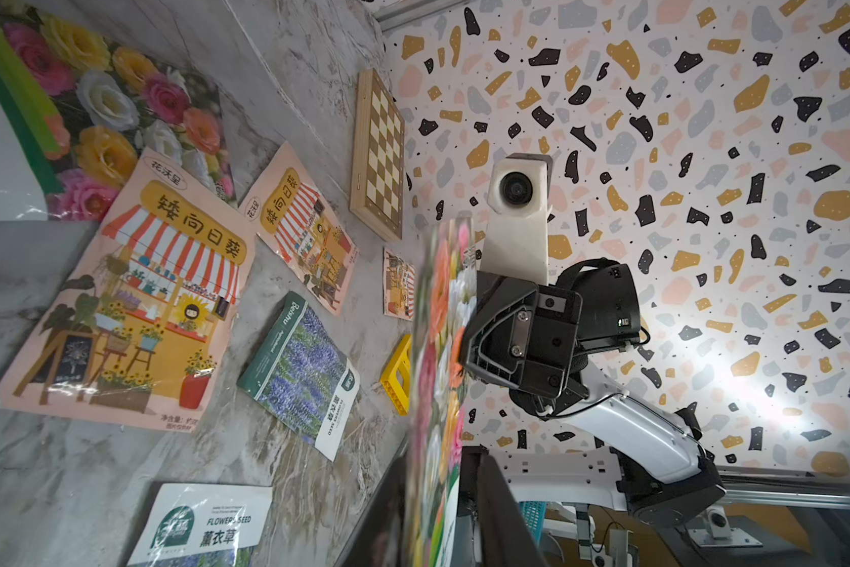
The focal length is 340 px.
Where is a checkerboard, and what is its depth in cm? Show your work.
Location: (378, 183)
Edges: (375, 231), (384, 86)
Apparent size = √((384 - 375)² + (231 - 86)²) = 145 px
True size ≈ 23.8 cm
Distance = focal length × true size / apparent size = 340 × 23.8 / 145 = 55.8 cm
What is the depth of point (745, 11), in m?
0.582
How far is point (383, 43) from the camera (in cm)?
66.5
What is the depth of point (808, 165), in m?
0.609
